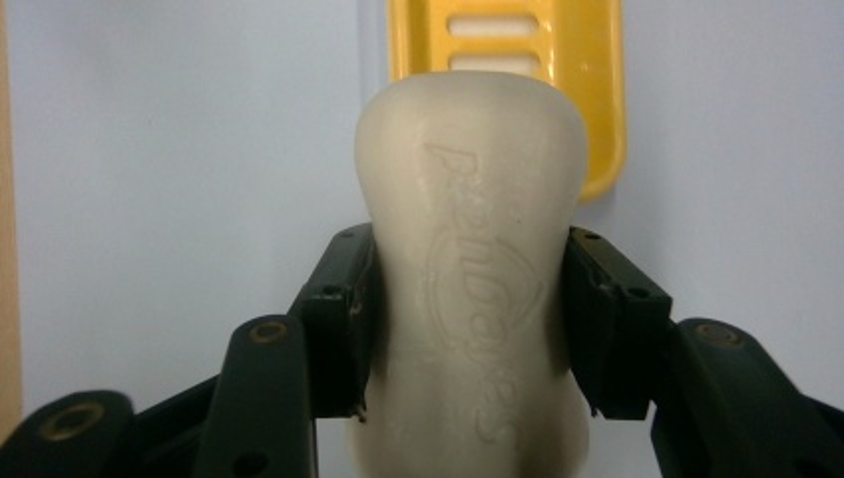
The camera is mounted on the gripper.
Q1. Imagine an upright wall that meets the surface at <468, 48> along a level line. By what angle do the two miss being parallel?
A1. 89 deg.

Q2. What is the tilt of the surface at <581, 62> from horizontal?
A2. 70 deg.

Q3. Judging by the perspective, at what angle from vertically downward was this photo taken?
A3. 5 deg.

